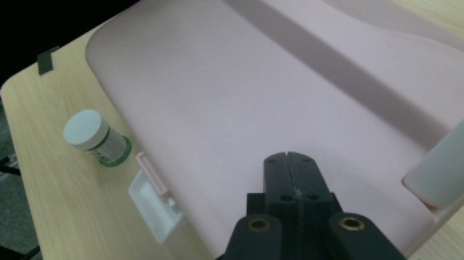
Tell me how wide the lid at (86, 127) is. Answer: 4 cm.
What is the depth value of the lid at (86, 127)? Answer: 28 cm.
